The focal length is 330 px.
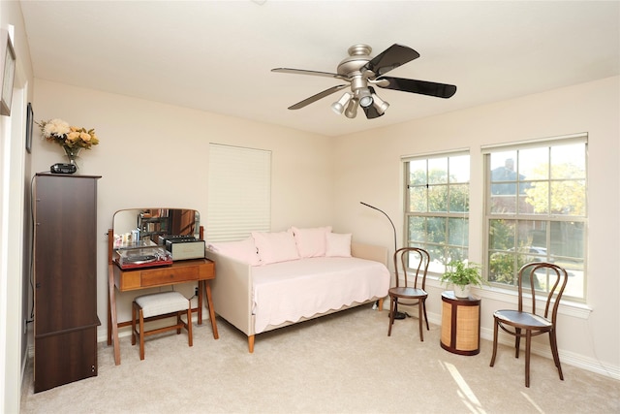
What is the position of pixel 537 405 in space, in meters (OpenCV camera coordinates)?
(1.57, 1.37, 2.28)

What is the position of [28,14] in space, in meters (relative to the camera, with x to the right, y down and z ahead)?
(-1.64, -1.12, 1.93)

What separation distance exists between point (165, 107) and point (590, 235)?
4281 millimetres

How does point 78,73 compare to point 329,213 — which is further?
point 329,213

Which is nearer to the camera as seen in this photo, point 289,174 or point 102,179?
point 102,179

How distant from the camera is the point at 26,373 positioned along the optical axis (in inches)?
102

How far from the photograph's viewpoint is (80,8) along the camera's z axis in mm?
1875

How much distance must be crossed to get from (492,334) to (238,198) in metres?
3.24

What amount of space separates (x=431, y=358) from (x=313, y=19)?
288cm

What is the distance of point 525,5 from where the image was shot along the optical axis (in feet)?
5.82

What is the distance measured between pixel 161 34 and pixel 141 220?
75.1 inches

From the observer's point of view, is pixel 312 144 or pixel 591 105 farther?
pixel 312 144

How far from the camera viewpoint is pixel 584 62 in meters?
2.46

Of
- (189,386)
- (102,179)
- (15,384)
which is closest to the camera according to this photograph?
(15,384)

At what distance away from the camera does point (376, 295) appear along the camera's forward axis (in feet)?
13.5

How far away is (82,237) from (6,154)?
1071 mm

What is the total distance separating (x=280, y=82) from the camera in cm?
292

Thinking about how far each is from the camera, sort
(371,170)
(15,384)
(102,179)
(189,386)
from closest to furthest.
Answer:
(15,384), (189,386), (102,179), (371,170)

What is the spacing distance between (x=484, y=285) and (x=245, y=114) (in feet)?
10.9

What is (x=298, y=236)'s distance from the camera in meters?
4.45

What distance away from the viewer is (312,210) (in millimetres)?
5008

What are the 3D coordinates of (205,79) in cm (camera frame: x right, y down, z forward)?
(-90, -111, 287)

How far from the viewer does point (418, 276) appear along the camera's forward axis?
4.15 metres
